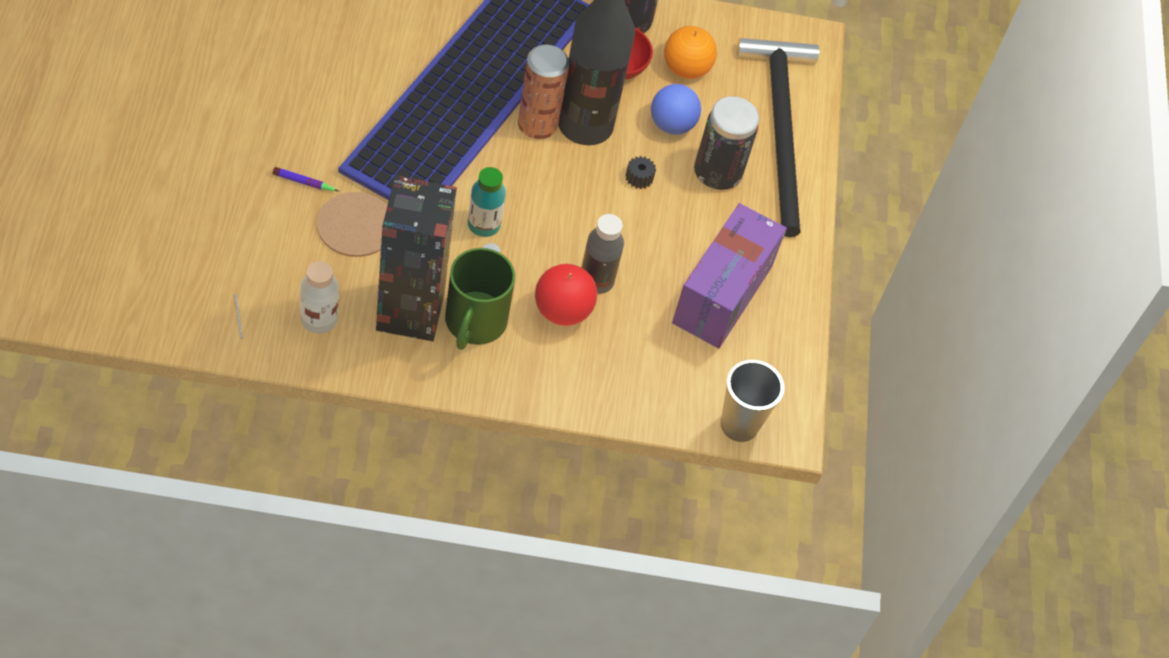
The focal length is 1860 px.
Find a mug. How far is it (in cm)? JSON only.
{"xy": [479, 284], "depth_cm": 228.2}
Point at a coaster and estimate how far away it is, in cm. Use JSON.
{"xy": [352, 224], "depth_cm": 232.7}
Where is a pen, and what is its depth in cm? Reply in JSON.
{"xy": [302, 179], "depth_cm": 234.7}
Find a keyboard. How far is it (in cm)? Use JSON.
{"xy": [460, 95], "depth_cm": 244.8}
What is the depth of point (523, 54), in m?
2.50
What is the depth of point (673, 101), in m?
2.42
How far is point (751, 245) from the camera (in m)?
2.29
